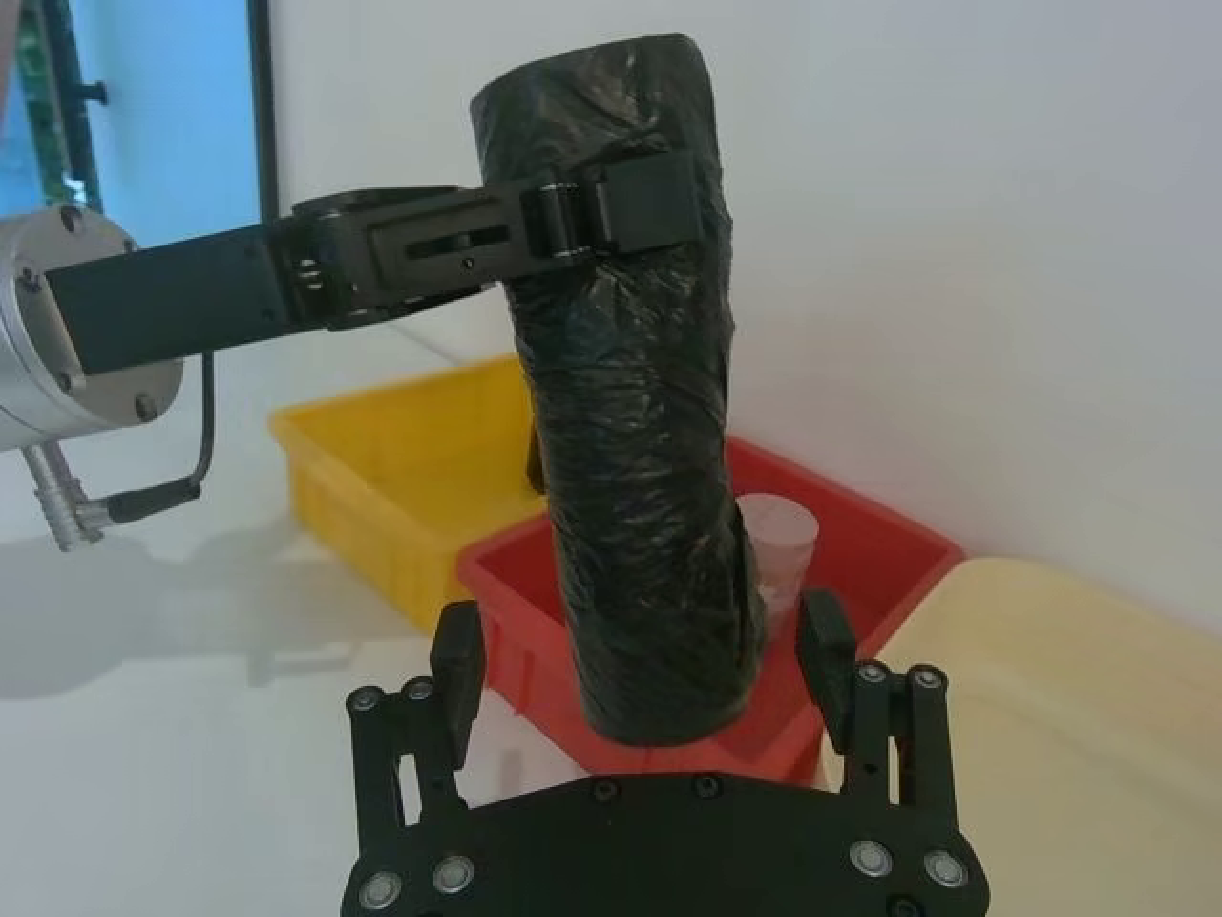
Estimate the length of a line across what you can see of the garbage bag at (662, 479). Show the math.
Physical size ≈ 15.4 cm
Edges: (581, 51), (710, 732)
Size in pixels = √((710 - 581)² + (732 - 51)²) = 693 px
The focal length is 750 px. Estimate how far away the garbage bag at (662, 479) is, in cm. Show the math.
Distance from the camera = focal length × physical size / size in pixels = 750 × 15.4 / 693 = 16.7 cm
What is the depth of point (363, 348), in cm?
71.4
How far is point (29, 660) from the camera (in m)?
0.359
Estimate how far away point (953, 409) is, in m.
0.438
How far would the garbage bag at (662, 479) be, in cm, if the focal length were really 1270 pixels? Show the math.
Distance from the camera = focal length × physical size / size in pixels = 1270 × 15.4 / 693 = 28.2 cm
